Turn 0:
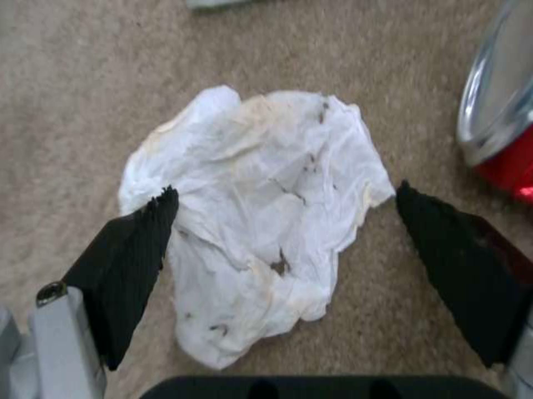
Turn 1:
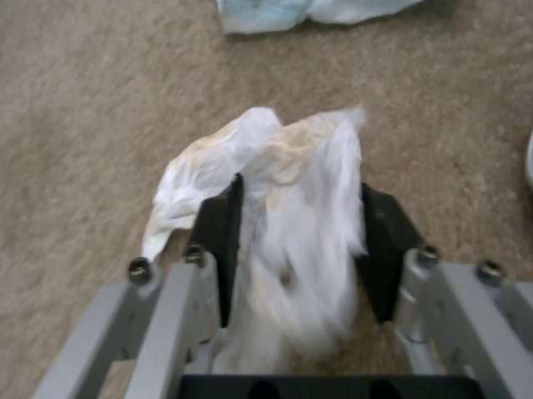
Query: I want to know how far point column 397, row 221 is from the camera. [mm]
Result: Approximately 98 millimetres.
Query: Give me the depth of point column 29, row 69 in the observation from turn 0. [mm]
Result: Estimated at 172 millimetres.
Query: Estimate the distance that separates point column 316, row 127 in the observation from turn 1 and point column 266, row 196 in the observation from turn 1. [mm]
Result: approx 36 millimetres
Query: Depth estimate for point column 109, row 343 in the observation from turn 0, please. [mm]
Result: Roughly 77 millimetres.
